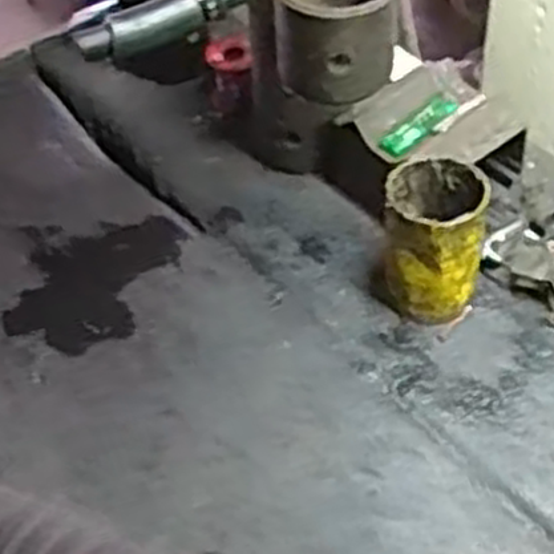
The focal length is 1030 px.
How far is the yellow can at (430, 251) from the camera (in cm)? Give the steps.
Edges: (439, 157), (433, 324)
Real size ~ 13.1 cm
Size in pixels = sqrt((439 - 433)**2 + (324 - 157)**2) = 167 px
Depth = focal length * real size / size in pixels = 1030 * 13.1 / 167 = 80.8 cm
